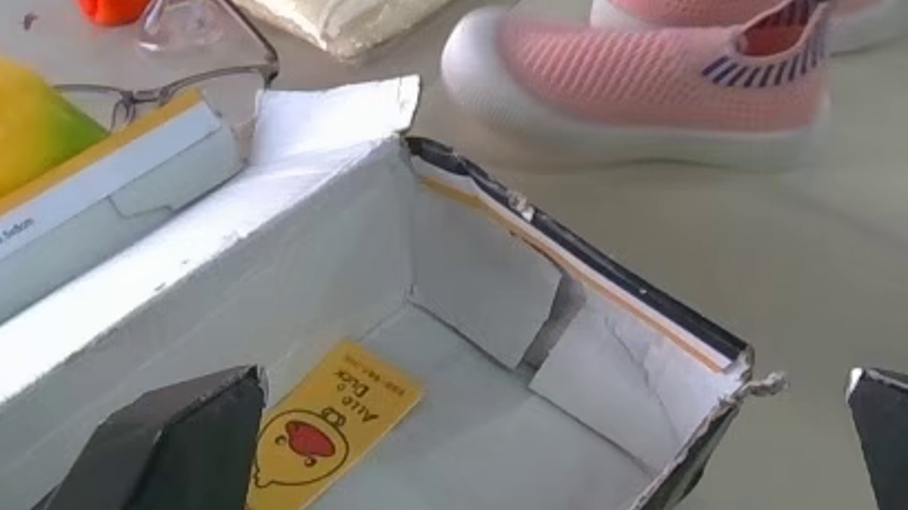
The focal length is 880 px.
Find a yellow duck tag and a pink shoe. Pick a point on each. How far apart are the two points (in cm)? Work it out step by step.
Yellow duck tag: at (351, 398), depth ≈ 28.6 cm
Pink shoe: at (707, 96), depth ≈ 34.4 cm
Offset across the image ≈ 17.5 cm
Depth offset = 34.4 - 28.6 = 5.8 cm
Straight-line distance = √(offset across the image² + depth offset²) = √(17.5² + 5.8²) = 18.4 cm
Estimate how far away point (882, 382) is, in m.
0.092
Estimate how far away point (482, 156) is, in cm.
36.8
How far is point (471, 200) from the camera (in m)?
0.264
